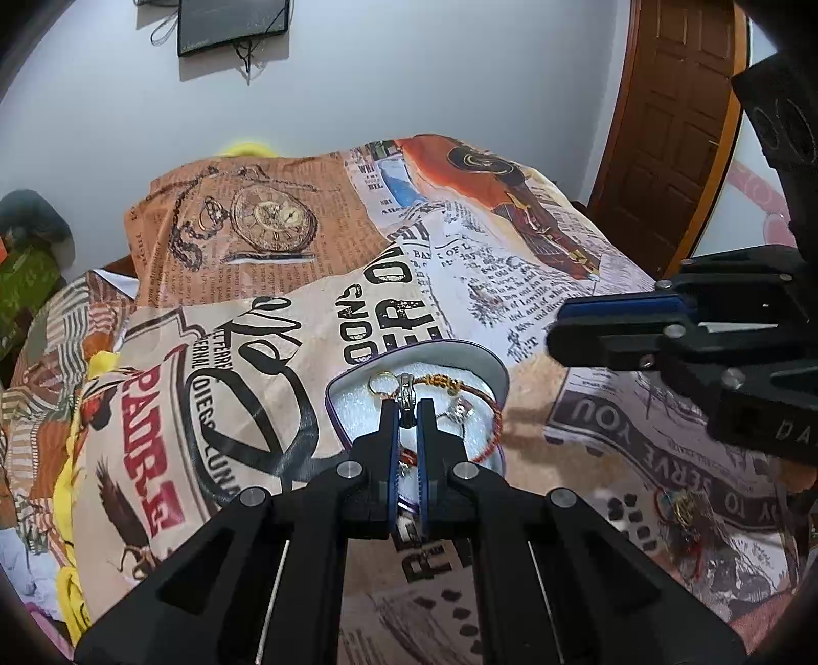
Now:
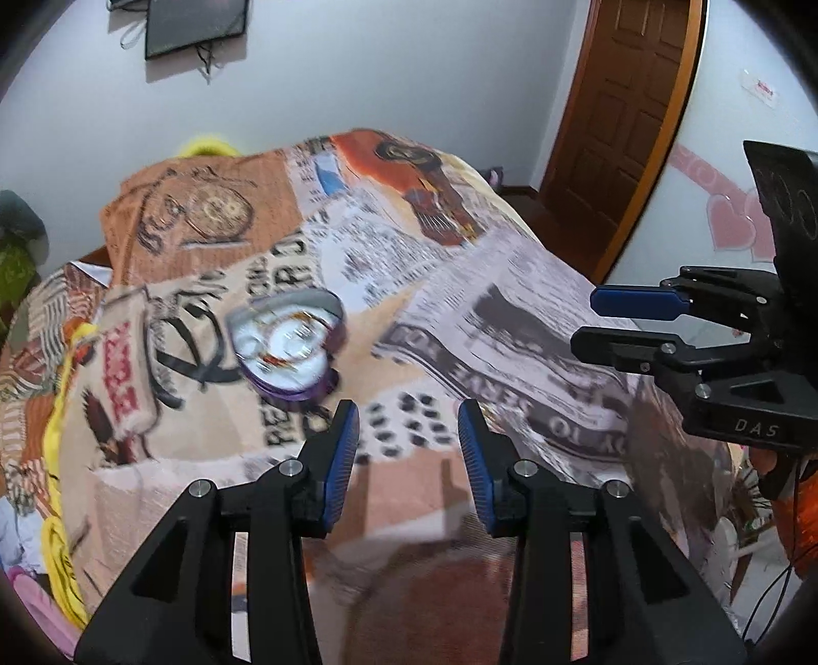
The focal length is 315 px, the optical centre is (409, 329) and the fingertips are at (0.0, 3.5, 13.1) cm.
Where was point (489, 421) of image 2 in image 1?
[680, 510]
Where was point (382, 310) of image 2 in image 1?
[539, 369]
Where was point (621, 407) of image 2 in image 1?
[766, 469]
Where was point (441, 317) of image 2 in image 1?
[619, 382]
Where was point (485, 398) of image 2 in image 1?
[676, 484]
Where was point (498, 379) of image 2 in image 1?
[683, 458]
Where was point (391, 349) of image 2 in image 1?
[575, 432]
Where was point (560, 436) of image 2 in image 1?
[733, 511]
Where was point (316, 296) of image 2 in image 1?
[458, 353]
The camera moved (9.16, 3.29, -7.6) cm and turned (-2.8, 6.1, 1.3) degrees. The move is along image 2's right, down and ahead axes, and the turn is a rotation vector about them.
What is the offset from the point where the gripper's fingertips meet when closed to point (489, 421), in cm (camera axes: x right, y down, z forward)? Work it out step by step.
Match in image 1: (680, 510)
Lens distortion: too large to triangulate
Depth by eye ≈ 19.9 cm
Right of the camera ≈ 5.3 cm
Down from the camera ≈ 6.1 cm
Offset = (right, down, depth) - fingertips = (5.3, 6.1, 19.9) - (0.0, 3.5, 13.1) = (5.3, 2.6, 6.8) cm
Is that point where the fingertips would close? no
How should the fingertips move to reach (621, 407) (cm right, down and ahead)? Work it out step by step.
Match in image 1: (766, 469)
Lens distortion: too large to triangulate
Depth by eye ≈ 19.8 cm
Right of the camera ≈ 16.4 cm
Down from the camera ≈ 6.1 cm
Offset = (right, down, depth) - fingertips = (16.4, 6.1, 19.8) - (0.0, 3.5, 13.1) = (16.4, 2.6, 6.7) cm
Is that point where the fingertips would close? no
